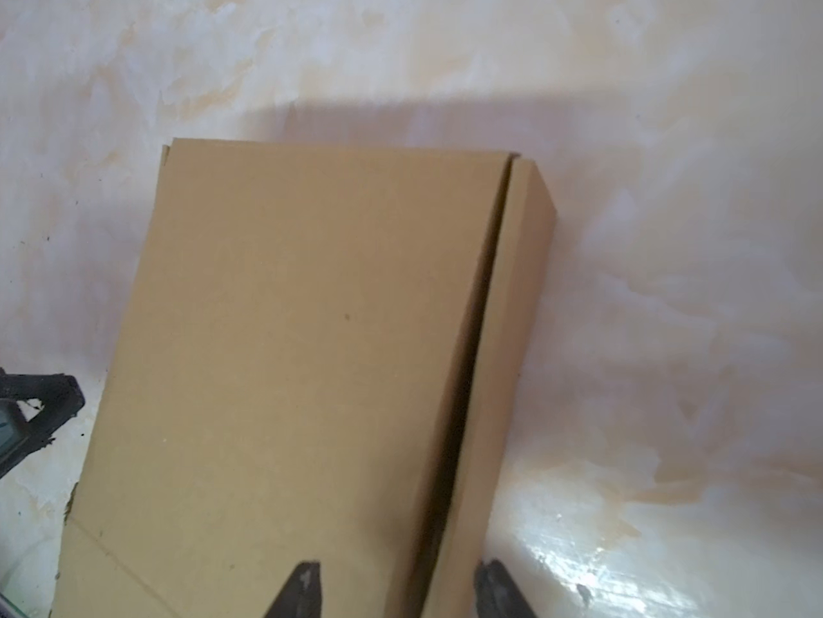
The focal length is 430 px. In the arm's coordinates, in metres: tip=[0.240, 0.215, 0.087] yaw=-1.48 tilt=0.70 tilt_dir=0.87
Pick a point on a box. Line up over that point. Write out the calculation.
Box: pixel (302, 423)
Spot straight below the gripper: (454, 527)
Gap right in the image ≈ -0.044 m
Gap up in the image ≈ 0.027 m
Image right, in the arm's axes = (cos(yaw), sin(yaw)) = (cos(-1.48), sin(-1.48)) = (0.091, -0.996)
Image up, in the arm's axes = (-sin(yaw), cos(yaw)) = (0.996, 0.091)
Move = gap right · image right + gap up · image up = -0.044 · (0.091, -0.996) + 0.027 · (0.996, 0.091) = (0.023, 0.046) m
Goal = tip + move = (0.240, 0.215) + (0.023, 0.046) = (0.263, 0.261) m
Distance to move = √(0.023² + 0.046²) = 0.051 m
Lined up already (within 0.02 m)? 0.051 ≥ 0.02, so no
